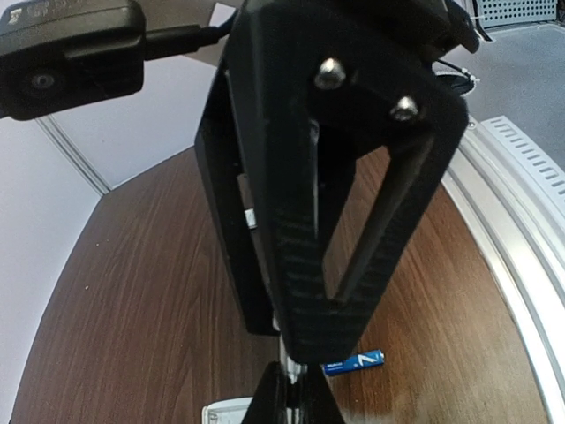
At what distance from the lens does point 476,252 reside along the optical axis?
0.207 metres

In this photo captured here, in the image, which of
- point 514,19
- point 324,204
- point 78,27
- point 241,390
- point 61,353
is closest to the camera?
point 78,27

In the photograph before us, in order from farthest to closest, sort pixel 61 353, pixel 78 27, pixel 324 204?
pixel 61 353 > pixel 324 204 > pixel 78 27

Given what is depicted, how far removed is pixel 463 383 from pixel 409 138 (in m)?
0.170

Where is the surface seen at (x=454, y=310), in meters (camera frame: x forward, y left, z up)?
(0.187, -0.119, -0.065)

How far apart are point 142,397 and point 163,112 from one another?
0.578 m

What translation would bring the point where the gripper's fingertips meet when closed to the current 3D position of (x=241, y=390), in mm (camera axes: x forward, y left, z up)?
(117, 40, -83)

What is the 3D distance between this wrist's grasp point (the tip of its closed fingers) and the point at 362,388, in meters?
0.116

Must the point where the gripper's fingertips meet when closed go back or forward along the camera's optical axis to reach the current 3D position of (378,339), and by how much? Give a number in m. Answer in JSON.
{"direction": "forward", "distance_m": 0.105}

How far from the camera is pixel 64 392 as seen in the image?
10.80 inches

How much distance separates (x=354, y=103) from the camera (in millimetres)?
61

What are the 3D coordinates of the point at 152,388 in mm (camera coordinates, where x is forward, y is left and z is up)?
(240, 136, -165)

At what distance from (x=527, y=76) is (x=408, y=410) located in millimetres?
480

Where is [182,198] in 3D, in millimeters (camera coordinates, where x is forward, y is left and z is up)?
(464, 177, 37)

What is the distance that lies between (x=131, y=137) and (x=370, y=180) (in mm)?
599

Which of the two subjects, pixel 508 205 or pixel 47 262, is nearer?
pixel 508 205

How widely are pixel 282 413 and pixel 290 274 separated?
0.162 ft

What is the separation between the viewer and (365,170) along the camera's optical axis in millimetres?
329

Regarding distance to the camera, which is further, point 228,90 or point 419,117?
point 228,90

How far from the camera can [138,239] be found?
44.0 cm

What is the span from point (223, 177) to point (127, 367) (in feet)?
0.956

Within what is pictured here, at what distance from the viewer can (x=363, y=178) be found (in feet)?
1.052

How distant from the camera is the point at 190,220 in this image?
0.409 metres

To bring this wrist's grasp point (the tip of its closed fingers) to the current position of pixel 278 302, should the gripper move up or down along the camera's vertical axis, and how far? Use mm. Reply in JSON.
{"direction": "up", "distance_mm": 36}

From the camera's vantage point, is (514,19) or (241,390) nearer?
(241,390)

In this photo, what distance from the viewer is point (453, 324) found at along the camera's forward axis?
180 mm

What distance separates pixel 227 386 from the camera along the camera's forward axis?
217 millimetres
